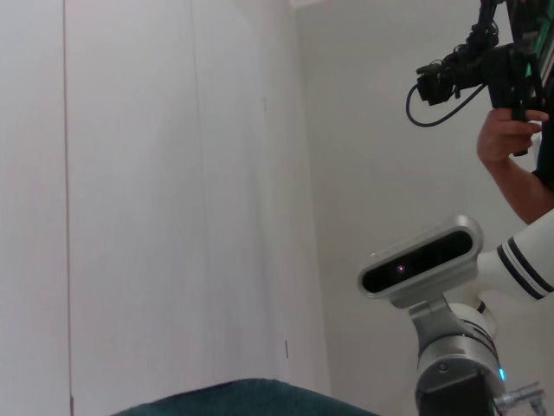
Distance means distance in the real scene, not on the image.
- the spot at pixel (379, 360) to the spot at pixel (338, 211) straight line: 0.47 metres
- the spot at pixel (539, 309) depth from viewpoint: 1.50 metres
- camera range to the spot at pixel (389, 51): 1.73 metres
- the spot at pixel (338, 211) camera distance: 1.70 metres
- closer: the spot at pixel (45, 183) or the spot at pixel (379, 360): The spot at pixel (45, 183)
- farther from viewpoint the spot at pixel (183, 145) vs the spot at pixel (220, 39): The spot at pixel (220, 39)
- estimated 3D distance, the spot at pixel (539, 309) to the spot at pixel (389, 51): 0.91 metres
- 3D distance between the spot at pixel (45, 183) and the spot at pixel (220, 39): 0.67 metres
